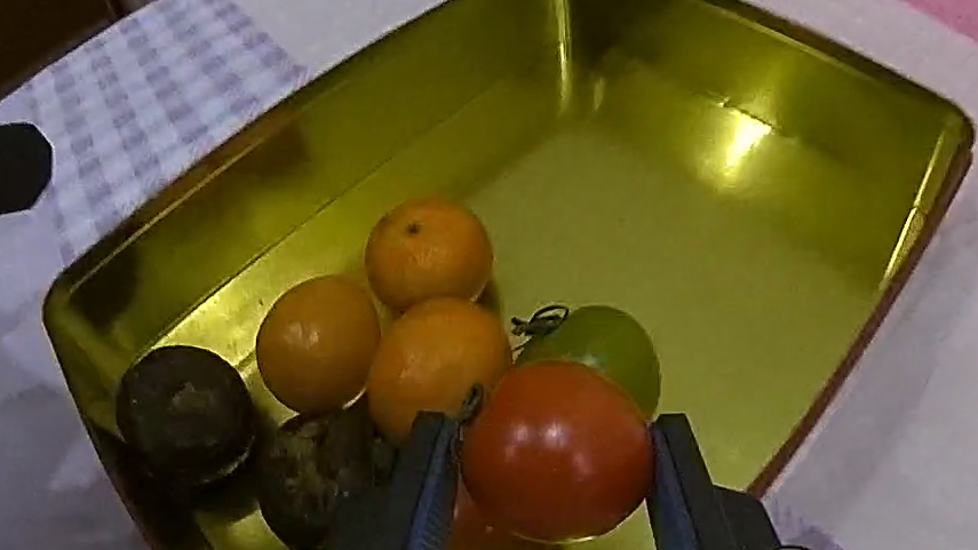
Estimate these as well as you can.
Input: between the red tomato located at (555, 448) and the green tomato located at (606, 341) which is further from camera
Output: the green tomato
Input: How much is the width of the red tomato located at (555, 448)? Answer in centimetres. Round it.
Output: 3 centimetres
